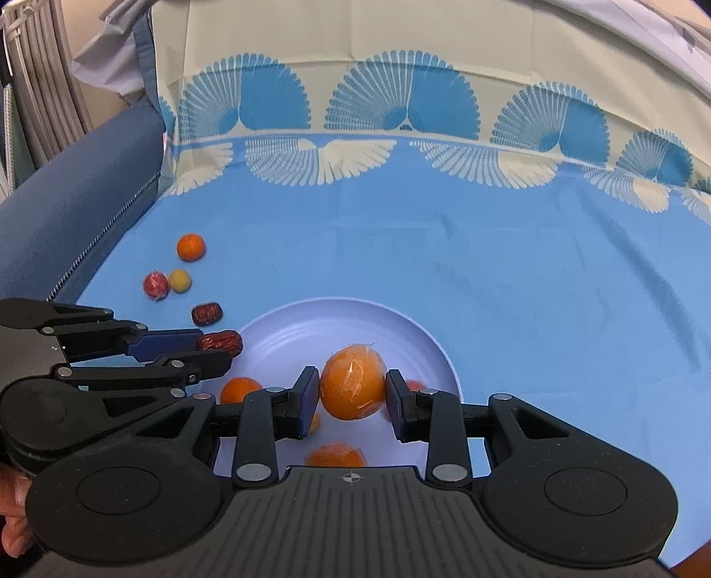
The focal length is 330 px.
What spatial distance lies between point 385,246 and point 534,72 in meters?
0.454

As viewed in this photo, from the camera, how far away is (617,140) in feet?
1.504

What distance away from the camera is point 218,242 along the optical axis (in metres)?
0.402

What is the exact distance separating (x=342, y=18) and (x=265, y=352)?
0.537 metres

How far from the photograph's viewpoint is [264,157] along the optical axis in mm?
546

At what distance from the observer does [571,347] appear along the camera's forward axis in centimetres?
26.1

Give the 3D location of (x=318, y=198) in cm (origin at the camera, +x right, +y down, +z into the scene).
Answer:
(-4.9, -14.0, 45.0)

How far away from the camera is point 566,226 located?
37.9cm

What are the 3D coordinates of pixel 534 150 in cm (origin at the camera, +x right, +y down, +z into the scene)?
(34.4, -28.0, 51.7)

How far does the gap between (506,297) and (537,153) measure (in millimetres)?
391

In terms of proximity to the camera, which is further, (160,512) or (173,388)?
(173,388)

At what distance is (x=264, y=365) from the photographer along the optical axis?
10.77 inches

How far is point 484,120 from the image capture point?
1.647ft

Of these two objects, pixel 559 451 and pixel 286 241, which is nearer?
pixel 559 451

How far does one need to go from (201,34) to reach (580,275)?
723 mm

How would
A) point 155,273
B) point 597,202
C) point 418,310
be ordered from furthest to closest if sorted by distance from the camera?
point 597,202 → point 155,273 → point 418,310

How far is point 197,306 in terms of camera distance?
309 mm

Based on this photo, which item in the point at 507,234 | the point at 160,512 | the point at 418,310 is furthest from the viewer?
the point at 507,234

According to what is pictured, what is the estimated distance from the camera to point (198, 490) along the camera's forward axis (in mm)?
47

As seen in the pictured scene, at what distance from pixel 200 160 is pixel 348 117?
29.4cm

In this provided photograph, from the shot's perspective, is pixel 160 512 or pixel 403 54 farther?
pixel 403 54

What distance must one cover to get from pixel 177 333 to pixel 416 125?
1.708 feet

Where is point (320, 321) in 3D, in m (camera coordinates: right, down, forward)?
(-0.029, 0.020, 0.293)
